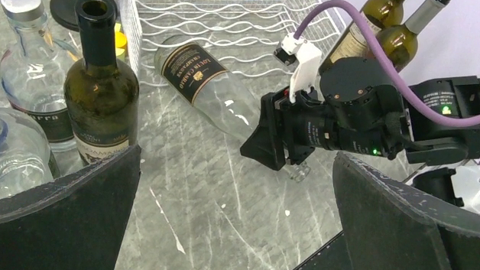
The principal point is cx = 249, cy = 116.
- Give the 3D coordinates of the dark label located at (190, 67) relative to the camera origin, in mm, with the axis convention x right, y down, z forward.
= (-87, -71, 484)
